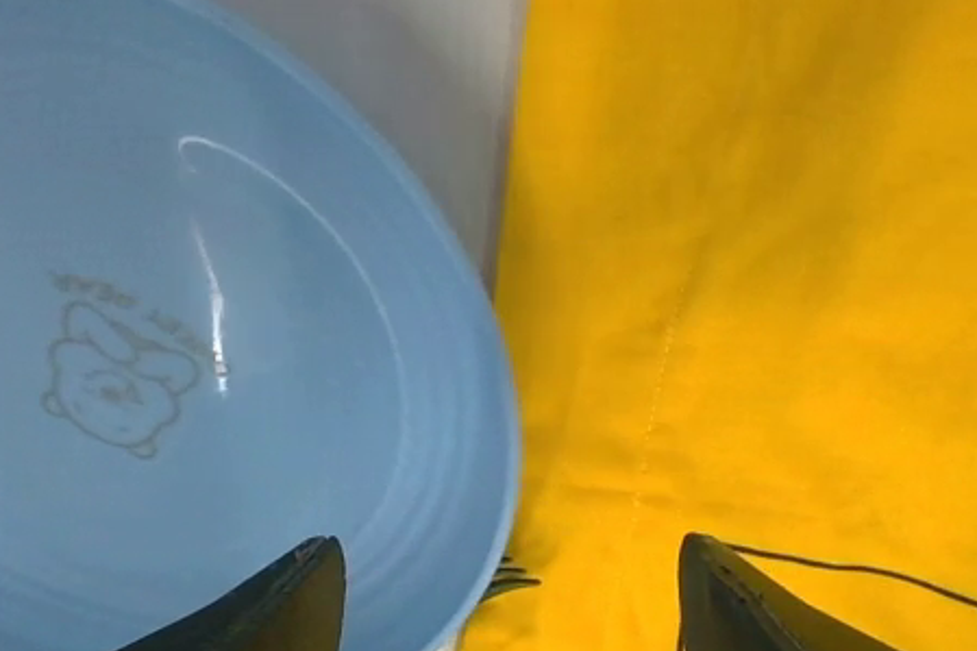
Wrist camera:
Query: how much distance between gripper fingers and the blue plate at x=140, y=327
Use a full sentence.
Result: The blue plate sits 11.4cm from the gripper's fingertips.
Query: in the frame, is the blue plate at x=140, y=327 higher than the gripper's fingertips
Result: Yes.
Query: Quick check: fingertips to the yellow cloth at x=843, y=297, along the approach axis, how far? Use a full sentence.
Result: Ignoring sideways offset, the yellow cloth is ahead of the fingertips along the approach axis by 6.4cm.
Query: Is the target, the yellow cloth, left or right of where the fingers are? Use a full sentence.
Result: The lateral correction needed for the yellow cloth is to the right.
